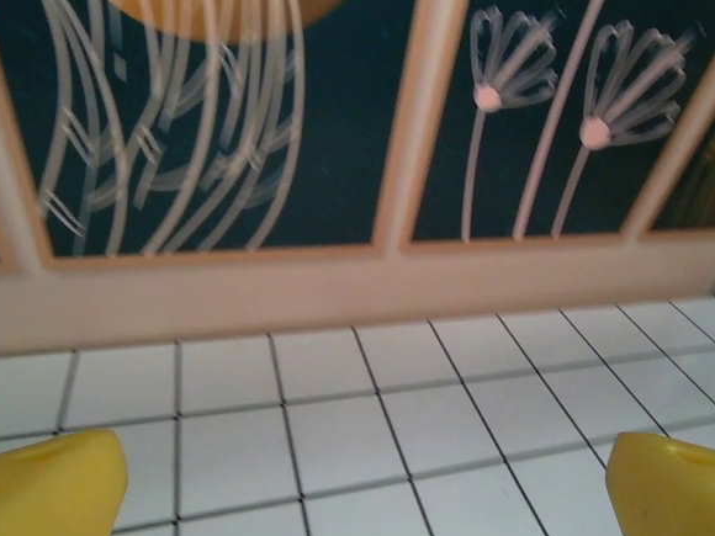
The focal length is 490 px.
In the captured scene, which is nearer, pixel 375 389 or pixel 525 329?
pixel 375 389

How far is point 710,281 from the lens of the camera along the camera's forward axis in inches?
30.37

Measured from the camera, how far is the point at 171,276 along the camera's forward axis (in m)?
0.49

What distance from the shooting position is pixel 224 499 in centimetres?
39.7

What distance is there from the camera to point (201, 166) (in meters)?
0.43

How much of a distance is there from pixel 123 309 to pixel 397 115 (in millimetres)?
332

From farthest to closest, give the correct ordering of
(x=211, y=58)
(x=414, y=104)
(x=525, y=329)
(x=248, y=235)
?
1. (x=525, y=329)
2. (x=248, y=235)
3. (x=414, y=104)
4. (x=211, y=58)

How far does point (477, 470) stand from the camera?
452mm

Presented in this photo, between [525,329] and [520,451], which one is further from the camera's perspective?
[525,329]

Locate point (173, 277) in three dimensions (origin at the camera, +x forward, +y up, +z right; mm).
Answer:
(487, -10, -184)

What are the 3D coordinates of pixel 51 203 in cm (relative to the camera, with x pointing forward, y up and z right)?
(41.2, 5.4, -26.0)

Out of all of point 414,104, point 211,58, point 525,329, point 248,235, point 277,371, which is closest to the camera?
point 211,58

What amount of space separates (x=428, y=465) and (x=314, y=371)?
0.15 meters

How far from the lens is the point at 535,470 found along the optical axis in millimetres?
461

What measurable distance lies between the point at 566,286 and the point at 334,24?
47.1 cm

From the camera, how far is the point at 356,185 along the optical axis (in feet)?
1.59

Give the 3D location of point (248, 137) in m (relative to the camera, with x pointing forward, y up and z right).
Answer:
(0.426, 0.114, -0.095)

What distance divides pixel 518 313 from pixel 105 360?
50.2 centimetres

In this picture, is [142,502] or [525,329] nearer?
[142,502]

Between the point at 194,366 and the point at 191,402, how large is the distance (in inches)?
1.82

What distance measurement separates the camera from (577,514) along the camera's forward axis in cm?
42.9

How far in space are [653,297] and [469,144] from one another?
465 mm

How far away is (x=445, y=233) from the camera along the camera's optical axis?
0.56 meters
